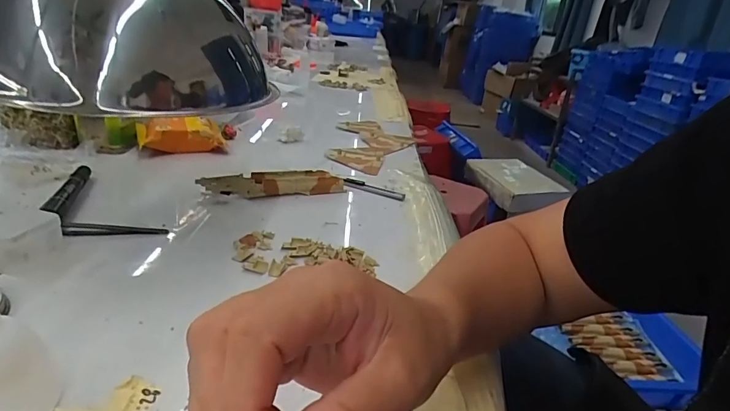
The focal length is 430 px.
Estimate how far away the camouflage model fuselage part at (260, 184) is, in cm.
53.0
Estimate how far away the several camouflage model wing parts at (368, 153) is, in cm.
75.3
